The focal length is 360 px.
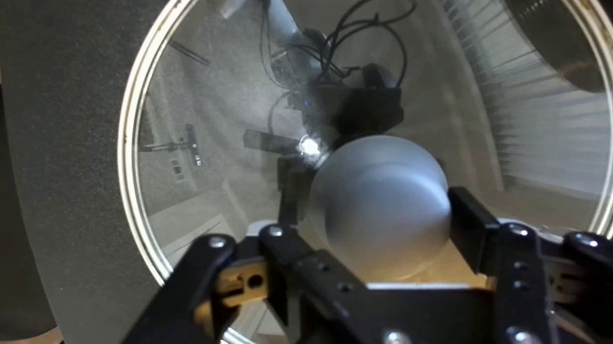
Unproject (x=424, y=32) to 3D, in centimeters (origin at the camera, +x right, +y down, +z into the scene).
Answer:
(6.2, -7.3, 18.9)

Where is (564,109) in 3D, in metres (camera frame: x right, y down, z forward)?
(0.141, -0.034, 0.197)

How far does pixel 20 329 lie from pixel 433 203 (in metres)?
0.726

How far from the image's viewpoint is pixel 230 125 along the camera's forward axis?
197mm

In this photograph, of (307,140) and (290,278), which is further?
(307,140)

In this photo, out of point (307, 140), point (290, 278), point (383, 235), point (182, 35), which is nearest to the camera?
point (290, 278)

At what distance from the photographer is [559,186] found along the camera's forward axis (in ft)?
0.688

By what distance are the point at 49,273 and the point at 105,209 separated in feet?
0.210

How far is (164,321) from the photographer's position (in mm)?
82

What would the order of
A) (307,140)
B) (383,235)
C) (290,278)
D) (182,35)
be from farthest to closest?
1. (307,140)
2. (182,35)
3. (383,235)
4. (290,278)

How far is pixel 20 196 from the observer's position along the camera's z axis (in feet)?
0.714

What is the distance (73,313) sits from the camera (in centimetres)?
24.2

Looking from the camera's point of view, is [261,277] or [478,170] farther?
[478,170]

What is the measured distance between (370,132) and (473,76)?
0.210ft

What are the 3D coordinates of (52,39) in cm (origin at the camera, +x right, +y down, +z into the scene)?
(-13.2, -7.0, 18.9)

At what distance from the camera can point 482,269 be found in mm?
134

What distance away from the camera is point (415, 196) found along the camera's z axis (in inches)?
5.71

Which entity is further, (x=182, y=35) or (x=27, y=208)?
(x=27, y=208)

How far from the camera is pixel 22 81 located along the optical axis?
197mm

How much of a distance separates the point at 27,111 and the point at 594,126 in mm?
310

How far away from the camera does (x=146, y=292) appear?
9.22 inches

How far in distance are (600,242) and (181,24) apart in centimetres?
19.3

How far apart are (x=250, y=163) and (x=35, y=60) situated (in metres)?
0.126
